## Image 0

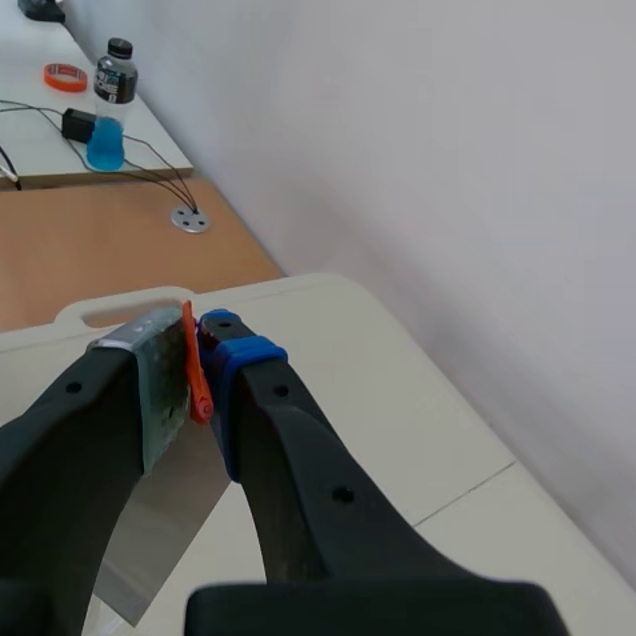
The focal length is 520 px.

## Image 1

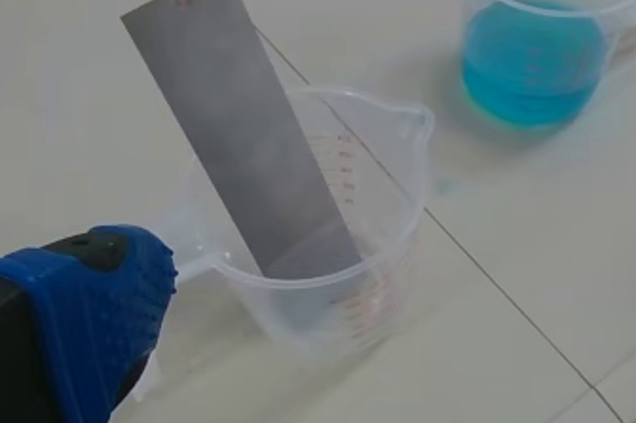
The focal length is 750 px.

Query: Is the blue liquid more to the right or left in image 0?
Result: left
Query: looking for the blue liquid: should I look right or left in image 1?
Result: right
